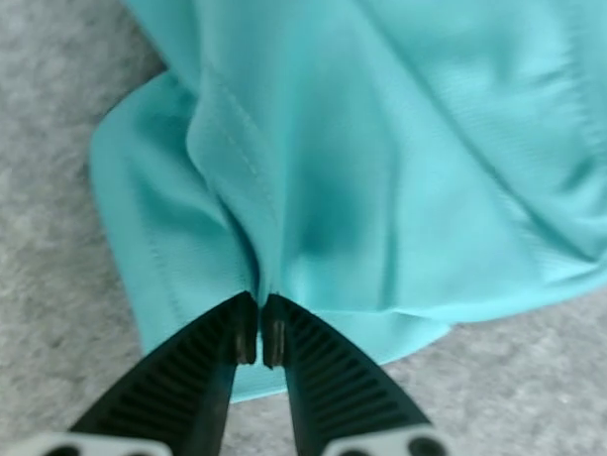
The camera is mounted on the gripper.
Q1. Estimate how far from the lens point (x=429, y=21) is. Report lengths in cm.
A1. 13.6cm.

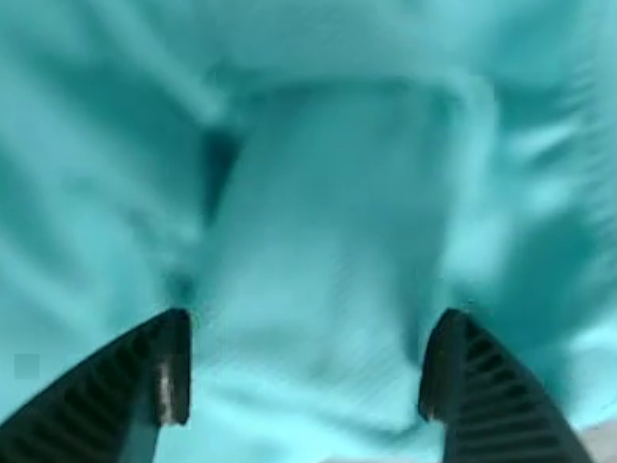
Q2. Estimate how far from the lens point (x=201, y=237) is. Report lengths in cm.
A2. 13.5cm.

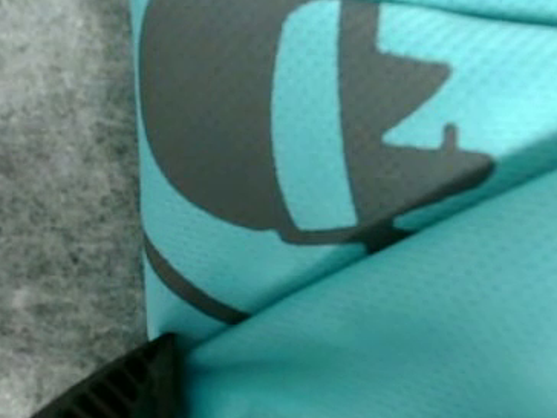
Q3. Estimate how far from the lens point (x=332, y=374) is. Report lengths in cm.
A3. 10.2cm.

